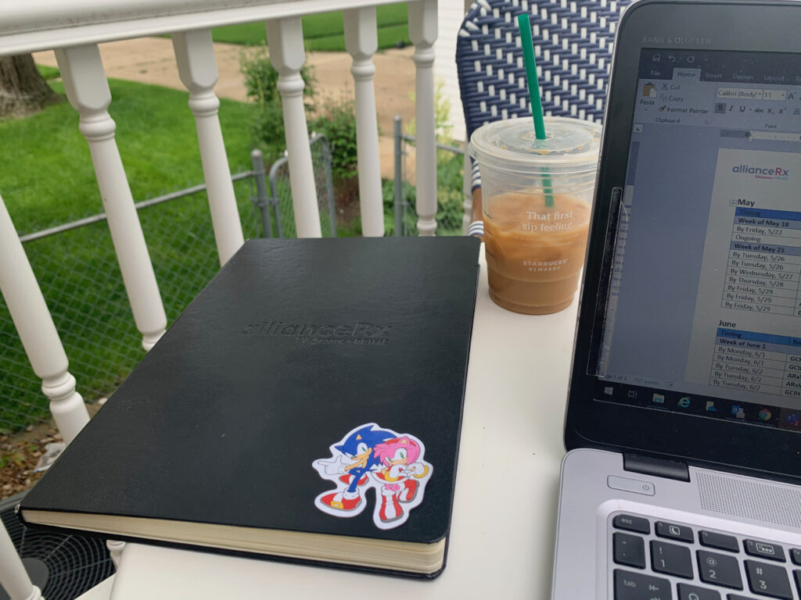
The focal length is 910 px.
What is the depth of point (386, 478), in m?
0.495
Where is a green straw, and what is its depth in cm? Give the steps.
Pixel: (533, 93)
Opposite edges: (522, 12), (551, 206)
Span in pixels = sqrt((551 - 522)**2 + (206 - 12)**2) = 196 px
Actual span ~ 13.8 cm
Depth = focal length * actual span / span in pixels = 910 * 13.8 / 196 = 64.1 cm
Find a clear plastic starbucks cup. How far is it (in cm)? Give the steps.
Pixel: (535, 208)
Opposite edges: (532, 313), (546, 117)
Span in pixels = sqrt((546 - 532)**2 + (313 - 117)**2) = 196 px
Actual span ~ 14.3 cm
Depth = focal length * actual span / span in pixels = 910 * 14.3 / 196 = 66.4 cm
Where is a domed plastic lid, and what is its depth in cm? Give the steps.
Pixel: (533, 151)
Opposite edges: (469, 145), (599, 144)
Span in pixels = sqrt((599 - 469)**2 + (145 - 144)**2) = 130 px
Actual span ~ 9.4 cm
Depth = focal length * actual span / span in pixels = 910 * 9.4 / 130 = 65.8 cm
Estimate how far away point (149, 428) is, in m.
0.533
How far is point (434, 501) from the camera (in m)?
0.481
